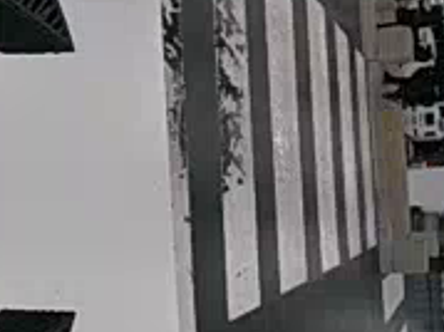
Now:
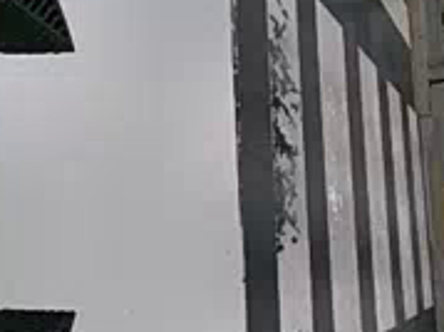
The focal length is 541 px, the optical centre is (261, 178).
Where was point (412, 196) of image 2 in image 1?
[358, 140]
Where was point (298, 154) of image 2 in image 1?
[244, 96]
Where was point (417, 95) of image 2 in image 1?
[365, 38]
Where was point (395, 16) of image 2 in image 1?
out of view
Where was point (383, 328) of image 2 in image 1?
[327, 266]
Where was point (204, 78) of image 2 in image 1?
[130, 9]
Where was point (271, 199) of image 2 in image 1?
[216, 140]
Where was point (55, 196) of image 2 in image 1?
out of view
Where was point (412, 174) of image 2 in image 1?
[359, 118]
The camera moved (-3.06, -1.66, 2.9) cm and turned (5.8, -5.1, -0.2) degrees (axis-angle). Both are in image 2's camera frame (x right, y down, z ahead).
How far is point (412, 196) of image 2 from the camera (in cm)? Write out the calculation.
Match in image 1: (358, 140)
Lens distortion: small
Without the rotation = (358, 140) rotated by (-5.8, 5.1, 0.2) degrees = (408, 195)
Disparity in x = 408 - 412 = -4 px, too small to triangulate
Estimated depth ~ 573.2 cm
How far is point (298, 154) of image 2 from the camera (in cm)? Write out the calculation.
Match in image 1: (244, 96)
Lens distortion: small
Without the rotation = (244, 96) rotated by (-5.8, 5.1, 0.2) degrees = (292, 151)
Disparity in x = 292 - 298 = -6 px, too small to triangulate
Estimated depth ~ 294.3 cm
